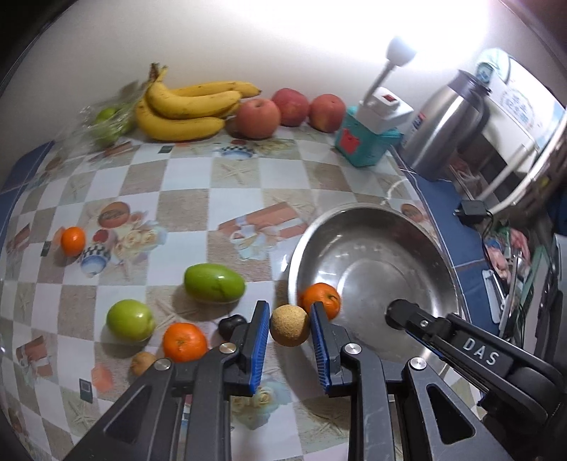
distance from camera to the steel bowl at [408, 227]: 25.8cm
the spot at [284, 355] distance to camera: 18.3cm
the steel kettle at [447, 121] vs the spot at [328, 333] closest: The spot at [328, 333]
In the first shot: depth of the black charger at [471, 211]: 32.6cm
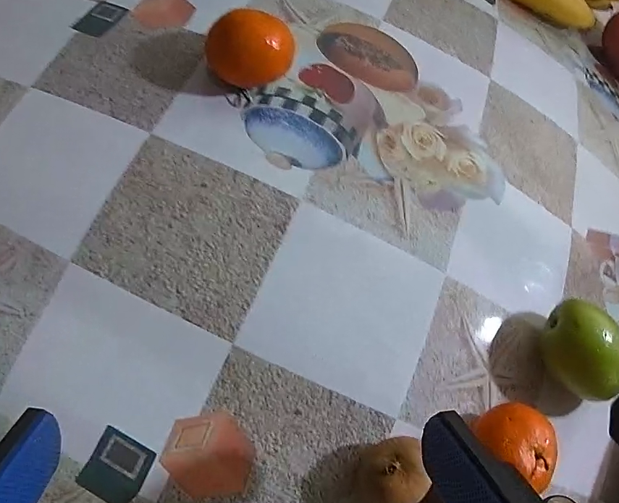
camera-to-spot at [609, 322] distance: 15.3cm
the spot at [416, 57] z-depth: 21.1cm
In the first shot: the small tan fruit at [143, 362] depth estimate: 13.2cm
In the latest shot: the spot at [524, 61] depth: 23.4cm
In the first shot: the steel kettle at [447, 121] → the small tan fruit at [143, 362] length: 57.4cm
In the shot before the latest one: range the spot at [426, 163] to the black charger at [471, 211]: 14.3cm
